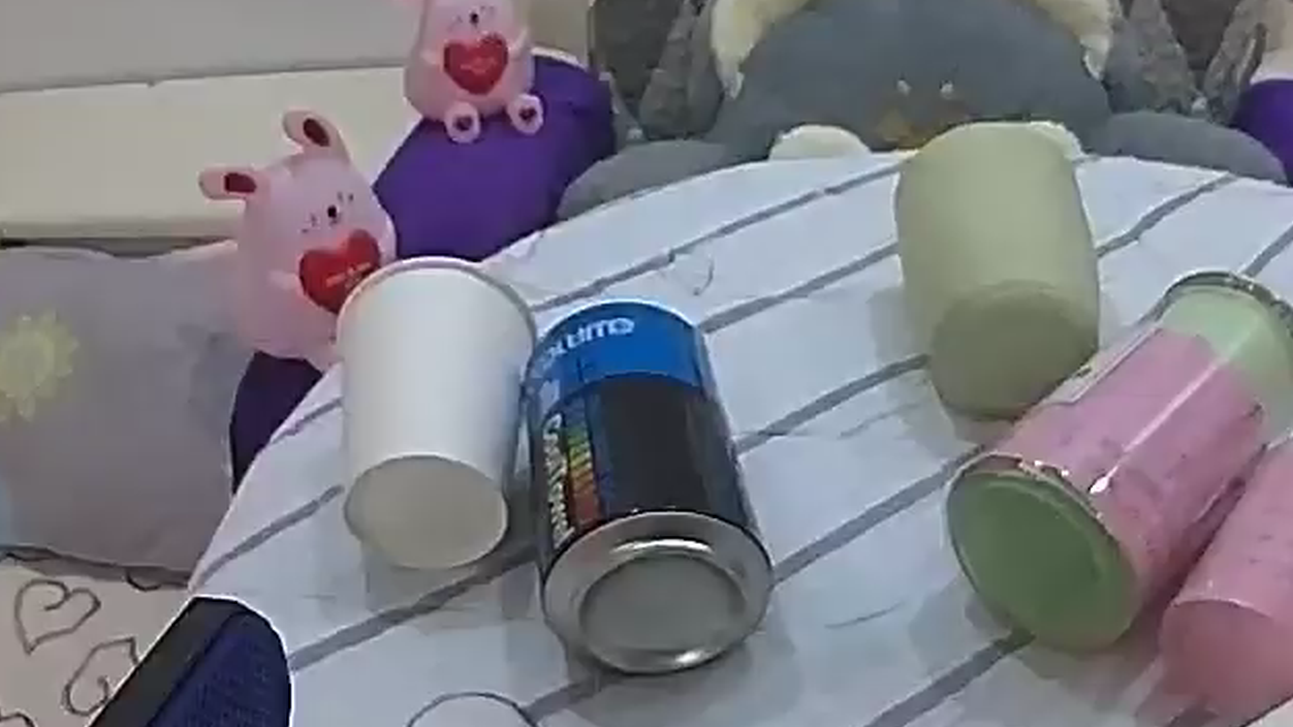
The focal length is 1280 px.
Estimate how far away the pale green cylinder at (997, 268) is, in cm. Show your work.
True span ≈ 7.2 cm
Edges: (905, 284), (1095, 253)
Span in the image = √((1095 - 905)² + (284 - 253)²) = 193 px
Distance from the camera = focal length · true span / span in the image = 1280 · 7.2 / 193 = 47.8 cm
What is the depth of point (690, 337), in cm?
41.9
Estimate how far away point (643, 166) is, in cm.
106.6
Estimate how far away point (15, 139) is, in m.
1.373
